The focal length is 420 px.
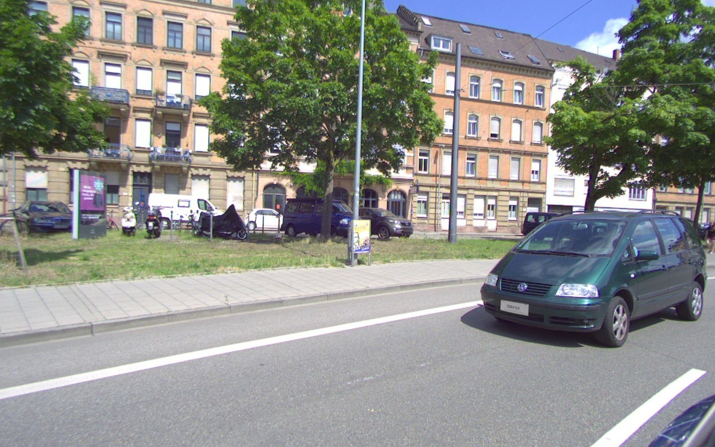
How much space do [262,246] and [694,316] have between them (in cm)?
1194

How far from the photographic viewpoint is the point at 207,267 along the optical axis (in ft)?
33.3

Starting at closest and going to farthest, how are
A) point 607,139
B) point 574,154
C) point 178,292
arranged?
point 178,292 < point 607,139 < point 574,154

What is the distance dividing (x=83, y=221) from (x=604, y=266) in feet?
50.3

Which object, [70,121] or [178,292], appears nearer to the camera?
[178,292]

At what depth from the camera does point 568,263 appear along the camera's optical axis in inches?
231

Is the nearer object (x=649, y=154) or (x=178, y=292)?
(x=178, y=292)

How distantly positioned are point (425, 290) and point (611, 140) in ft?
48.4

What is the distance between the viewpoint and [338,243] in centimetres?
1677

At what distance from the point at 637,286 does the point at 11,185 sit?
3305cm

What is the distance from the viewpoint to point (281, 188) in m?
34.8

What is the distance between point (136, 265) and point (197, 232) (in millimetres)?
8050

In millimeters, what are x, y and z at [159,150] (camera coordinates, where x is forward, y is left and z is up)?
(28771, 13847, 4926)

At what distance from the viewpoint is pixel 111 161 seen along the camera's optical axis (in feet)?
92.1

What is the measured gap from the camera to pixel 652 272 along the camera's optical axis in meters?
6.04

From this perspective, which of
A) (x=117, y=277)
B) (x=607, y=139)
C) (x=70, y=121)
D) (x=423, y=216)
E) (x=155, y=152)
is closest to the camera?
(x=117, y=277)

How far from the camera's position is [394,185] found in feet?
116

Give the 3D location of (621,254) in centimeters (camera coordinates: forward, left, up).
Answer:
(581, -345, -39)

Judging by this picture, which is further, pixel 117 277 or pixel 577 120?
pixel 577 120

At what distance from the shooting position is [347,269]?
10.9m

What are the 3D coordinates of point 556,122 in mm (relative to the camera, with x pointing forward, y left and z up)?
(20210, -9154, 4475)

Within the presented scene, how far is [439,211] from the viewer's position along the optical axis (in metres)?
36.5

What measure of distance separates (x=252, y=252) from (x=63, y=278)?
6107 mm
